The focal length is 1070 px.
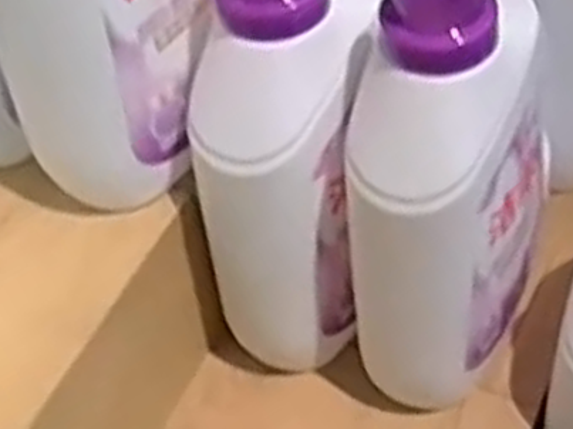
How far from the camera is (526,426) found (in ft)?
2.51

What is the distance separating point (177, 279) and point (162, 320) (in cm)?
3.3

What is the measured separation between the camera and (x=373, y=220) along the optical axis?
65.6cm

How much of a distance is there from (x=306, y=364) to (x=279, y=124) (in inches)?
8.77

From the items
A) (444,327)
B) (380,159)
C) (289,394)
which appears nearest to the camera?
(380,159)

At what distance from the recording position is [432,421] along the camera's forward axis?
0.78 metres

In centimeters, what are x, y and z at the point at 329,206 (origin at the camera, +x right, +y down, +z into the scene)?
(2.9, -0.5, 71.4)

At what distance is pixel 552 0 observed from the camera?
0.78 meters

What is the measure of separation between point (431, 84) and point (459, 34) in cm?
3.2

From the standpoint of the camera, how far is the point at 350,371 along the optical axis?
0.81 m

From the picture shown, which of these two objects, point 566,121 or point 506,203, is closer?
point 506,203

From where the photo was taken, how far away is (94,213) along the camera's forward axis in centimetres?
74.5

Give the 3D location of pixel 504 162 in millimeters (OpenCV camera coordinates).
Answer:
(132, -32, 647)

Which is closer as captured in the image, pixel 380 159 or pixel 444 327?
pixel 380 159

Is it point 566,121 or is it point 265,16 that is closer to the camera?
point 265,16

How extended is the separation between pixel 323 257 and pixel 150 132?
0.14 m

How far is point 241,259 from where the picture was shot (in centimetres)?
74.5

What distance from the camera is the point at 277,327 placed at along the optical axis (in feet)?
2.57

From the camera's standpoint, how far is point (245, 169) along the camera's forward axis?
66.9 centimetres

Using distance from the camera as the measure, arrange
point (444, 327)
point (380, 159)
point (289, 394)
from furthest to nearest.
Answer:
point (289, 394), point (444, 327), point (380, 159)

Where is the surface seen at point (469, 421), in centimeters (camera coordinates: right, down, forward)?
(13.4, 15.2, 77.2)

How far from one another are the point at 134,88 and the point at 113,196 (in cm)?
8.5

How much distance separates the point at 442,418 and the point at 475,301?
11.7 cm
